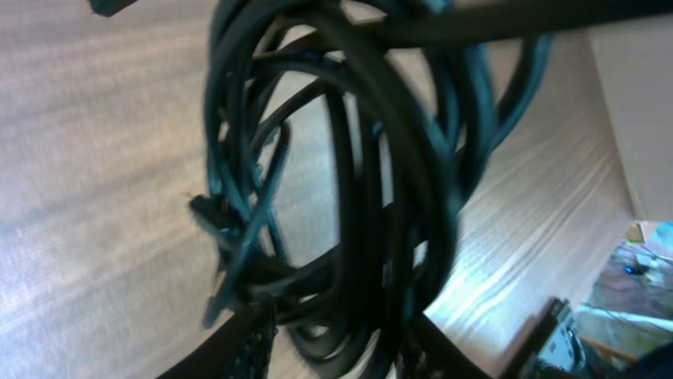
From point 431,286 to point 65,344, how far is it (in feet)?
0.793

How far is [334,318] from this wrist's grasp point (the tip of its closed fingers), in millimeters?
4

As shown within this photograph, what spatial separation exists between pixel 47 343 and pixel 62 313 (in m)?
0.018

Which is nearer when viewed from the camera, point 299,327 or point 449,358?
point 449,358

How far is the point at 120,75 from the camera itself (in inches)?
9.39

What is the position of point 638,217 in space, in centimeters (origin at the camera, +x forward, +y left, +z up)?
(72.8, -65.1, -5.9)

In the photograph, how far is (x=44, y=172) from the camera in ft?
0.697

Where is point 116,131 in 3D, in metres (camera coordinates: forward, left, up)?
(0.235, 0.154, 0.041)

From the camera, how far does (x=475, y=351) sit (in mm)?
418

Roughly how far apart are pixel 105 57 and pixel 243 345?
25.2cm

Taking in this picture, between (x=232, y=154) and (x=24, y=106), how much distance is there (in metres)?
0.181

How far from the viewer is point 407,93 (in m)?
0.075

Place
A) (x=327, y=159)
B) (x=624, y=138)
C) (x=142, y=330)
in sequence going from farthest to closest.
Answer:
(x=624, y=138), (x=327, y=159), (x=142, y=330)

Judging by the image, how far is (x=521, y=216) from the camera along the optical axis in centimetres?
49.2

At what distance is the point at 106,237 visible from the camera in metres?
0.227

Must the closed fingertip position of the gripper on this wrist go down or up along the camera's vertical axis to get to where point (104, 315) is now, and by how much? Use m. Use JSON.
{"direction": "down", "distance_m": 0.049}

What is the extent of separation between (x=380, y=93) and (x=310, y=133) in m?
0.246

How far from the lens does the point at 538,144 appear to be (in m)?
0.533

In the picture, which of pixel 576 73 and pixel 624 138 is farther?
pixel 624 138

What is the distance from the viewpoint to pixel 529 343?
0.474 m

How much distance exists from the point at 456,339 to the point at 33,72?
1.503 feet

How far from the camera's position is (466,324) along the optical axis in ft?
1.352

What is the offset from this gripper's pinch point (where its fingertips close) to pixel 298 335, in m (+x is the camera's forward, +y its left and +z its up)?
(0.020, 0.012, -0.015)

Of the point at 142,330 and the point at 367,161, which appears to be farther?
the point at 142,330

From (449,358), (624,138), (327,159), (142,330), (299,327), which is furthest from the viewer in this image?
(624,138)

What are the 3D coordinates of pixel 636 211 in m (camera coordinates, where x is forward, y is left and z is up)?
(0.727, -0.645, -0.045)

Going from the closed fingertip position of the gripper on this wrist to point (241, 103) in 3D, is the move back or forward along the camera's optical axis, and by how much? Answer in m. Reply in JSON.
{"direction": "forward", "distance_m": 0.019}
